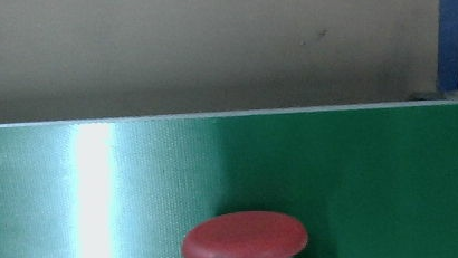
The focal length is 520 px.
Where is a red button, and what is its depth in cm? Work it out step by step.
Position in the image: (254, 242)
Opposite edges: (182, 245), (305, 245)
Size in the image = 305 − 182 = 123 px
Physical size ≈ 3.9 cm
Distance = focal length × physical size / size in the image = 520 × 3.9 / 123 = 16.5 cm
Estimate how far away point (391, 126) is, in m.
0.168
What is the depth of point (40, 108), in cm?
25.7
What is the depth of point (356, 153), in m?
0.171
